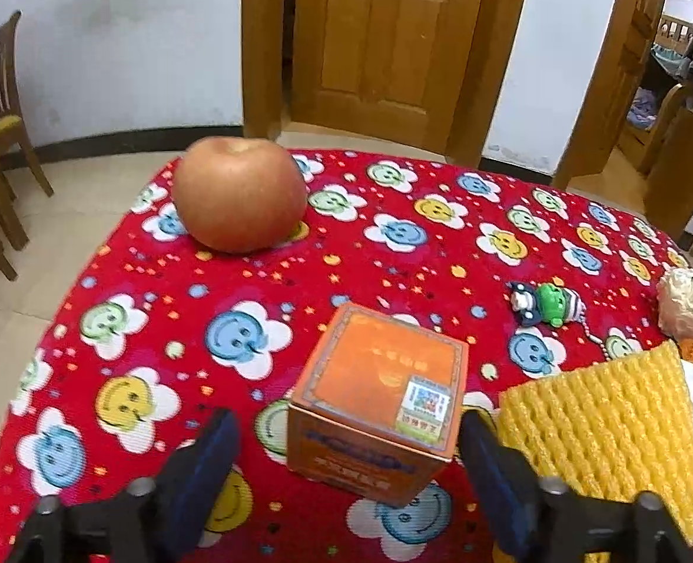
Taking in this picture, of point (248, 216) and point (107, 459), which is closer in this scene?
point (107, 459)

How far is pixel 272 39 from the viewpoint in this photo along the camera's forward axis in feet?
3.968

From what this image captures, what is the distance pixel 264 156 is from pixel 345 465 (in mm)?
152

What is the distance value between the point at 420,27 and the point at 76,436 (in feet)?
5.354

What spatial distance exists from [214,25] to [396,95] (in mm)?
832

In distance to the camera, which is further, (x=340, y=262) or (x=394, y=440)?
(x=340, y=262)

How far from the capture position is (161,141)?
1430 millimetres

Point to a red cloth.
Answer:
[355, 257]

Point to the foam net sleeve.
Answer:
(609, 435)

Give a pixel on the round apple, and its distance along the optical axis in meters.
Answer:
(239,200), 0.173 meters

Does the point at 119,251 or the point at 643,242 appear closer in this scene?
the point at 119,251

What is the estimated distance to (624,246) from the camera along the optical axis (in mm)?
260

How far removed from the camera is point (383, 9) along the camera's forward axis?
1.207 m

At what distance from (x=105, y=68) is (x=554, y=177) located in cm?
204.0

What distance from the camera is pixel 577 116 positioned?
3.738 ft

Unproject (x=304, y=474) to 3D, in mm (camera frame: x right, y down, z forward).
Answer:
(-15, 67, 112)

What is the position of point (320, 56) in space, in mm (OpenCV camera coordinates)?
(-123, -1044, 1439)

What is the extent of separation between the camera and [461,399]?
92 mm

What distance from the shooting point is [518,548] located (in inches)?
2.19

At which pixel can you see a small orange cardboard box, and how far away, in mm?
(379, 400), 88 mm

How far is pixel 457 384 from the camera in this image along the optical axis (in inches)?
3.72
